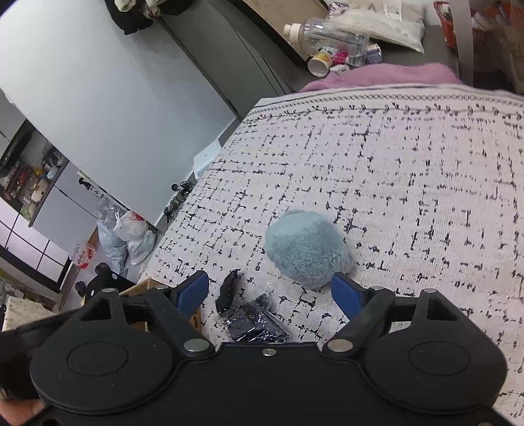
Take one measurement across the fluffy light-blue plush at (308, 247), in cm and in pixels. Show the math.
Real size ≈ 6.6 cm
Endpoints: (281, 272), (334, 226)
Size in pixels = sqrt((334 - 281)^2 + (272 - 226)^2) = 70 px
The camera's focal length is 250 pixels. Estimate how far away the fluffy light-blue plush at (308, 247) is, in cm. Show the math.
Depth = focal length * real size / size in pixels = 250 * 6.6 / 70 = 23.6 cm
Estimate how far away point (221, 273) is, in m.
0.346
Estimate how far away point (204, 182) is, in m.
0.494
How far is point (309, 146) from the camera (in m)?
0.383
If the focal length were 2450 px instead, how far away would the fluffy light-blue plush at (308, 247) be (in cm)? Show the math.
Depth = focal length * real size / size in pixels = 2450 * 6.6 / 70 = 231.0 cm
